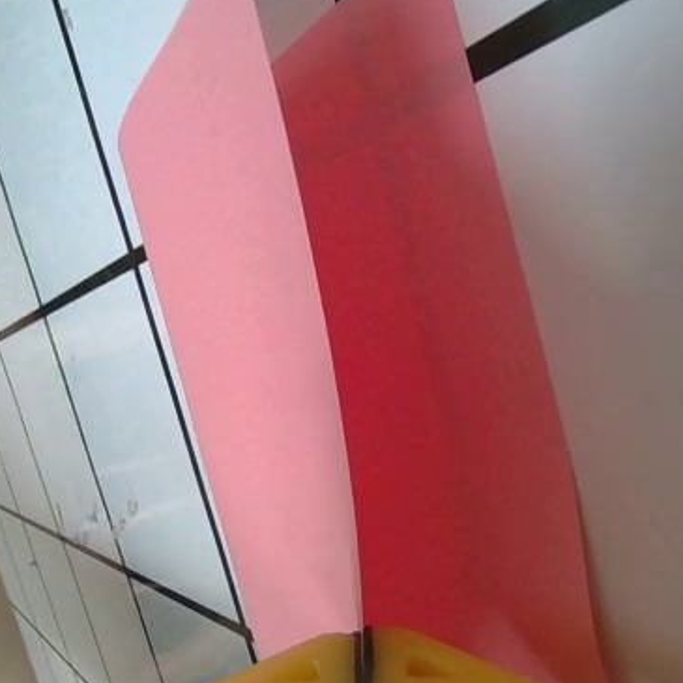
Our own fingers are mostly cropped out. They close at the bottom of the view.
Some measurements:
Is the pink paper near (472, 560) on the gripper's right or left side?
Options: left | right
right
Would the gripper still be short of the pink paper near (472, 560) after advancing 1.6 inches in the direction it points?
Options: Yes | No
No
